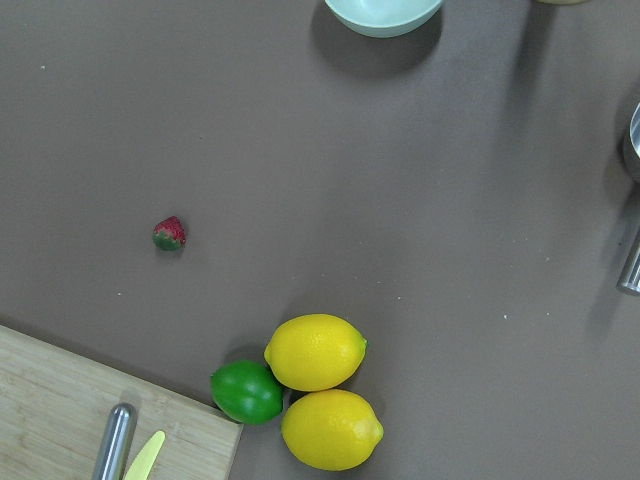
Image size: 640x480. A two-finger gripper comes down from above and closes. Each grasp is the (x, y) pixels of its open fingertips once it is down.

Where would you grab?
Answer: [[151, 215], [200, 257]]

